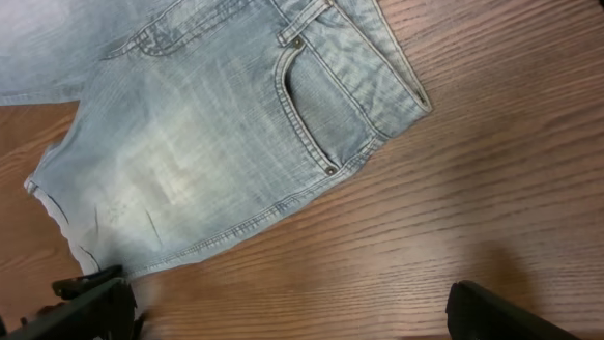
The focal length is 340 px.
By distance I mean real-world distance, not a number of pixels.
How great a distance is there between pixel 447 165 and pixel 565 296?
14.2cm

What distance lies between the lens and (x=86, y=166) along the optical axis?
0.438 metres

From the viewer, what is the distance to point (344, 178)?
29.8cm

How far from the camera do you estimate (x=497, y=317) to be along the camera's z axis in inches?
2.90

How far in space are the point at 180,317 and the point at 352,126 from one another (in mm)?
368

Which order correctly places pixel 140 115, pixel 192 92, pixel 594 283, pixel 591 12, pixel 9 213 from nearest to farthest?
pixel 591 12 < pixel 594 283 < pixel 192 92 < pixel 140 115 < pixel 9 213

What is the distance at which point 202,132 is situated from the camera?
1.167 feet

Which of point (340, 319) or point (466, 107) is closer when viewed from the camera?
point (466, 107)

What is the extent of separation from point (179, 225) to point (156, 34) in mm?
217

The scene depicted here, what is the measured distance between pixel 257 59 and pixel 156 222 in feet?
0.810

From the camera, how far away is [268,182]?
1.126 ft

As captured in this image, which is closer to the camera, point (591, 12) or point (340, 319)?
point (591, 12)

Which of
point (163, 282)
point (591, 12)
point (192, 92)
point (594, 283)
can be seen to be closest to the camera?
point (591, 12)

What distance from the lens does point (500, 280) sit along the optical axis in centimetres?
29.0

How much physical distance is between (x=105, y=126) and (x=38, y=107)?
0.406 ft

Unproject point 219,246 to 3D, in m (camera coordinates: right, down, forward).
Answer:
(-0.098, 0.090, 0.392)

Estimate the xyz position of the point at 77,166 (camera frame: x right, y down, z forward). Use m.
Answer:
(-0.307, -0.005, 0.445)

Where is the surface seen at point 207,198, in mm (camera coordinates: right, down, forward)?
(-107, 32, 378)

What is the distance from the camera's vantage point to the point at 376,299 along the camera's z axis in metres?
0.339

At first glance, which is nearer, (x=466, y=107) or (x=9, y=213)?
(x=466, y=107)

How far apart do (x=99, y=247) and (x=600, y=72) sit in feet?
1.908

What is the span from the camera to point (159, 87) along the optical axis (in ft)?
1.181

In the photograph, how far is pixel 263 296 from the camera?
1.289 feet
